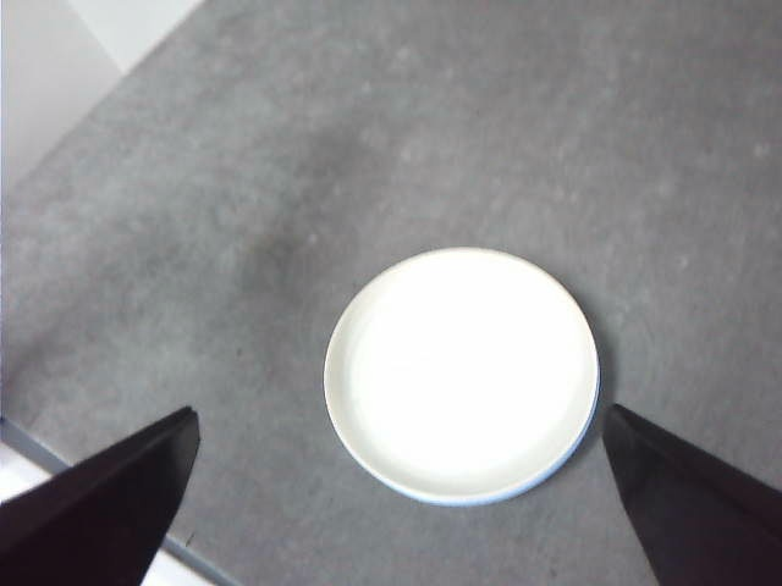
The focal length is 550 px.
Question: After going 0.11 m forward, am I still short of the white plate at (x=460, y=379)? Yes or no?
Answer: yes

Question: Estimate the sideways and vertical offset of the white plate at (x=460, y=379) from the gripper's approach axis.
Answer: You'd move 4.6 cm to the right and 14.8 cm down.

